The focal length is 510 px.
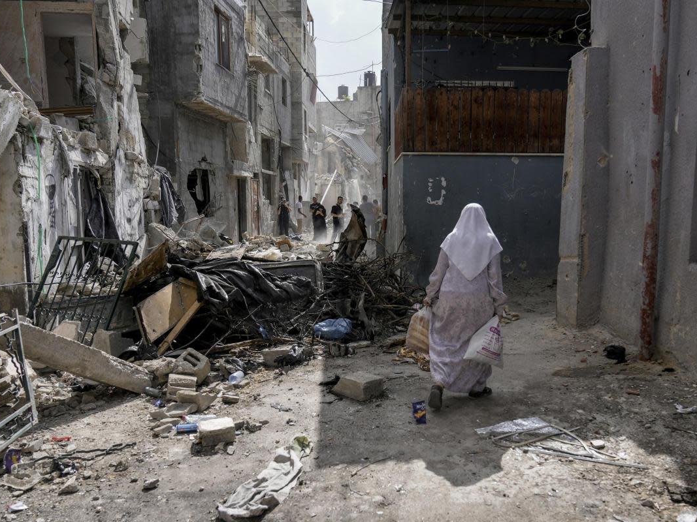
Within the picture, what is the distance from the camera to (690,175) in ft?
13.1

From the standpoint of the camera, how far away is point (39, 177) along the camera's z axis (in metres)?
6.40

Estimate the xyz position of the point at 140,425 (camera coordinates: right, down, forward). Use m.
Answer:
(-1.57, 1.24, 3.87)

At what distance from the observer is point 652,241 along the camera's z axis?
14.2ft

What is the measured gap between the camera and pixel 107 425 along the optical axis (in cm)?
388

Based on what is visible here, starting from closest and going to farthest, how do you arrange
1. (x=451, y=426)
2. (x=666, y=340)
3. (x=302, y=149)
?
1. (x=451, y=426)
2. (x=666, y=340)
3. (x=302, y=149)

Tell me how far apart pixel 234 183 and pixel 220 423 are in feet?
48.4

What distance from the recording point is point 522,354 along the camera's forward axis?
17.3 ft

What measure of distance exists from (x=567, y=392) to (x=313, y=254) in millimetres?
8315

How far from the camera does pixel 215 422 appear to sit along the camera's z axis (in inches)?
137

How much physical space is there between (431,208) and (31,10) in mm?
7280

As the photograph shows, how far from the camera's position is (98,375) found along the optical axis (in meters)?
4.28

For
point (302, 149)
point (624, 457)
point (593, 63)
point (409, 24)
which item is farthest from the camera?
point (302, 149)

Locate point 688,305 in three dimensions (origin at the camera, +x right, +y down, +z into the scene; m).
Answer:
(2.64, 0.35, 3.96)

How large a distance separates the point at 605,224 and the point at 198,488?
4.68 meters

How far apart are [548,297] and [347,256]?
338 cm

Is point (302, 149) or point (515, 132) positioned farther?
point (302, 149)

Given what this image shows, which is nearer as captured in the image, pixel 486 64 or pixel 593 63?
pixel 593 63

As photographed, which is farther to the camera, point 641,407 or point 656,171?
point 656,171

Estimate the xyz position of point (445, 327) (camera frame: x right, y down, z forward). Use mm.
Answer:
(750, 519, 3974)

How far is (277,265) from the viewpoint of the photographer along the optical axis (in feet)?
22.7

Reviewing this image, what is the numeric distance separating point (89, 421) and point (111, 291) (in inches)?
95.3

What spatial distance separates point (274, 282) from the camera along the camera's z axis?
254 inches
